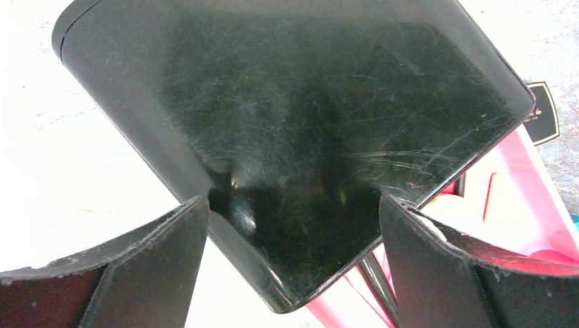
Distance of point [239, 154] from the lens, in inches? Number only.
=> 6.0
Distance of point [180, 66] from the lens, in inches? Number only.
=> 6.0
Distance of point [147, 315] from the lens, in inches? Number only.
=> 3.5
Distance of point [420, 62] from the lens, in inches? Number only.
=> 6.0
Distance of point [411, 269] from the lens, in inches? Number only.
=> 4.1
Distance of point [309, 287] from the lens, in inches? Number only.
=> 5.9
